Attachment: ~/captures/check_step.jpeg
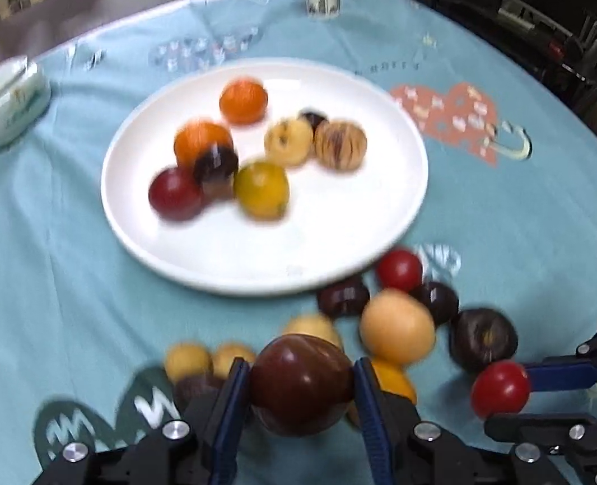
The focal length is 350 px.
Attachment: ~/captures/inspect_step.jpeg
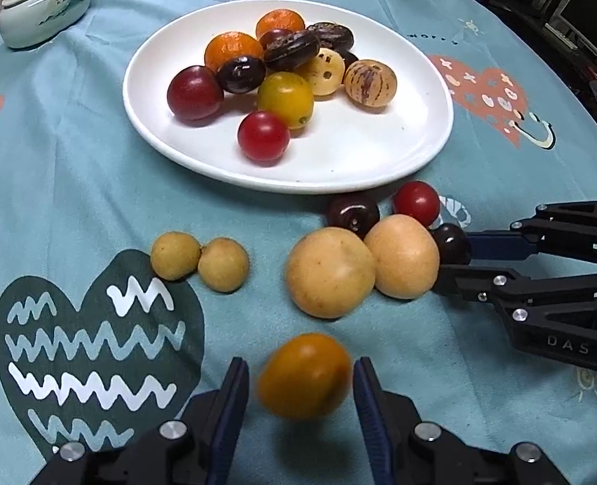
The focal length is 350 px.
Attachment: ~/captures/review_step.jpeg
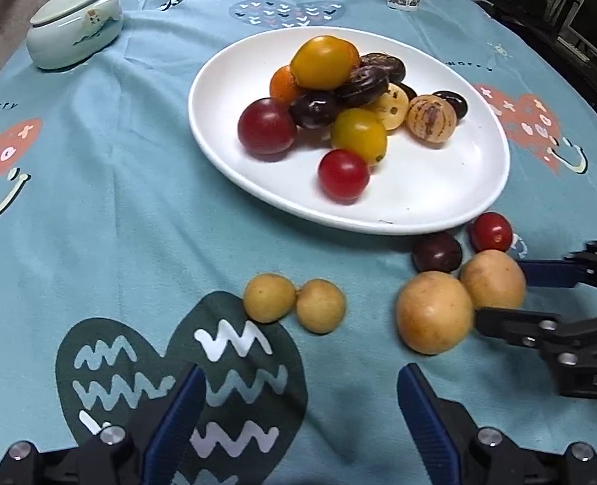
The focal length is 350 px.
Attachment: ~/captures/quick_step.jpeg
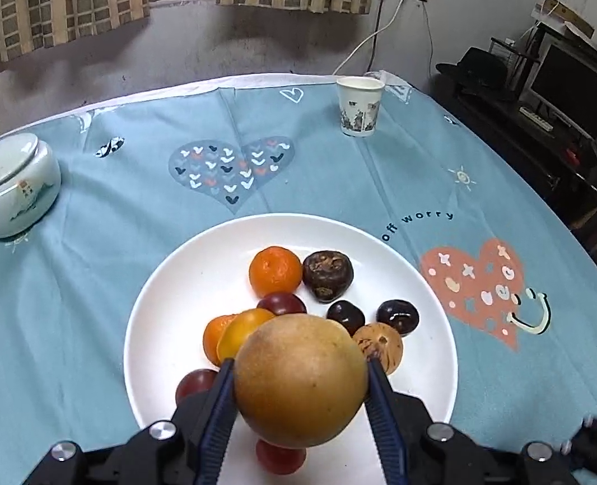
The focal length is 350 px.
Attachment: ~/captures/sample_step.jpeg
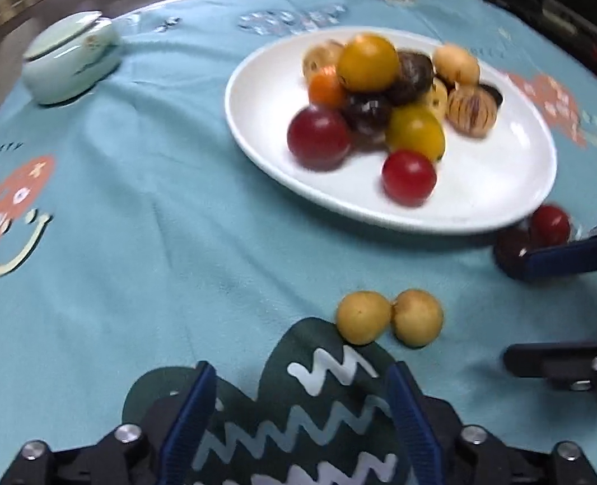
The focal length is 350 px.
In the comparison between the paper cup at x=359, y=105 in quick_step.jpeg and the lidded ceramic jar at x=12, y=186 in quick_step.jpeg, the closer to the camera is the lidded ceramic jar.
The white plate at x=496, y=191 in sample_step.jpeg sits 21 cm from the camera.
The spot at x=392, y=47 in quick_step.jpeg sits 110 cm from the camera.
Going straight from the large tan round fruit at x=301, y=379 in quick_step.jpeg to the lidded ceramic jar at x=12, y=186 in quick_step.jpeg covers 38 cm.
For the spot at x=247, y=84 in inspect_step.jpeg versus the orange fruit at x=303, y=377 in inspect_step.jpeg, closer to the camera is the orange fruit at x=303, y=377 in inspect_step.jpeg.
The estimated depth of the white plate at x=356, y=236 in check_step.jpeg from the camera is 23 cm.
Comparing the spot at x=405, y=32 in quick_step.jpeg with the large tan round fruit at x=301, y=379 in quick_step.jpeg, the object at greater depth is the spot at x=405, y=32 in quick_step.jpeg.
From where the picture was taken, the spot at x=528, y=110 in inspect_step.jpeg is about 32 cm away.
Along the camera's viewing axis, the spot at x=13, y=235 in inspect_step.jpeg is 17 cm out.
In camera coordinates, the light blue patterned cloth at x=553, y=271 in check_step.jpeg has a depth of 23 cm.
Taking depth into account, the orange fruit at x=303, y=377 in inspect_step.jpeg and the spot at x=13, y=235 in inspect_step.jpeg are 21 cm apart.
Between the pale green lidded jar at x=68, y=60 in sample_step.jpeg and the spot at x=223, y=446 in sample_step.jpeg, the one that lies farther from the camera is the pale green lidded jar at x=68, y=60 in sample_step.jpeg.
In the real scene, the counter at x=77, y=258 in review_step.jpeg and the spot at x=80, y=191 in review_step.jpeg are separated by 6 cm, point to point.
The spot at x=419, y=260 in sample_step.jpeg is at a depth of 19 cm.
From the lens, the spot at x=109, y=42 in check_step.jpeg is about 45 cm away.
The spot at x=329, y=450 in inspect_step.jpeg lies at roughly 15 cm from the camera.
